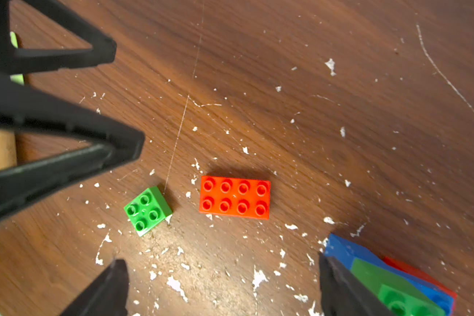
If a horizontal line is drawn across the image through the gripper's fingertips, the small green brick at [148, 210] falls above it.
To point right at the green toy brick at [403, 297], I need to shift 9.6 centimeters to the right and 3.9 centimeters down.
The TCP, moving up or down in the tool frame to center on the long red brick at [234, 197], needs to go 5.8 centimeters down.
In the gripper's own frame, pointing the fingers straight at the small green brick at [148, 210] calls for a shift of 6.6 centimeters to the left and 7.6 centimeters down.
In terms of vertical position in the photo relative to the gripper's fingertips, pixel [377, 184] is further up.
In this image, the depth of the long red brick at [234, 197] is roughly 22.2 centimeters.
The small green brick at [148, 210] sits 15.4 centimeters from the gripper's fingertips.
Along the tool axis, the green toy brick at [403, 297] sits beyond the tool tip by 1.7 centimeters.
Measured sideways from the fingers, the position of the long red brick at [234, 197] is 1.6 centimeters to the right.
